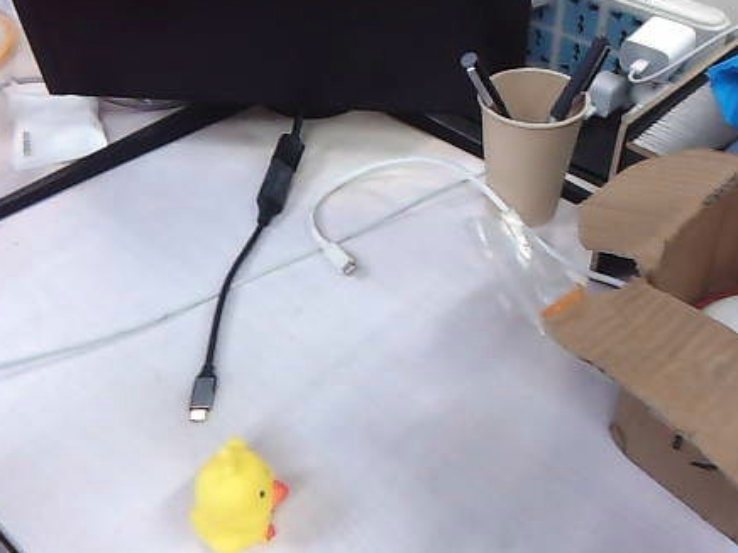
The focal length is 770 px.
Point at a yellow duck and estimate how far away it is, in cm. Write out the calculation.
Location: (237, 489)
Edges: (201, 538), (270, 470)
Size in pixels = sqrt((270 - 201)**2 + (538 - 470)**2) = 97 px
True size ~ 4.8 cm
Distance from the camera = focal length * true size / size in pixels = 770 * 4.8 / 97 = 38.1 cm
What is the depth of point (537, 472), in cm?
41.6
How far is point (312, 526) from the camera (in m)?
0.390
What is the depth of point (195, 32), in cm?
56.0
